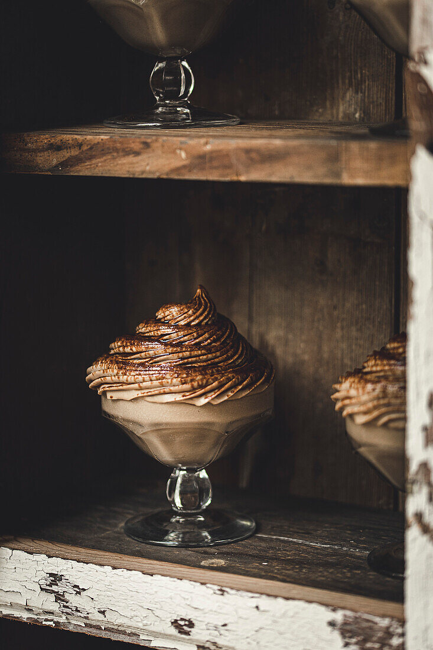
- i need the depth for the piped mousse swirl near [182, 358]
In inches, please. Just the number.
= 27.2
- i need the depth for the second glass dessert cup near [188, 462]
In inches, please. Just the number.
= 27.9
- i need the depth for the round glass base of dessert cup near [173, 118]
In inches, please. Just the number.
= 27.8
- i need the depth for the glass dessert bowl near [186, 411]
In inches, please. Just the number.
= 26.8
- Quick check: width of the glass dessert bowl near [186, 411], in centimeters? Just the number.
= 9.3
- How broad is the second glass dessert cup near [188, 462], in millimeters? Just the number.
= 91
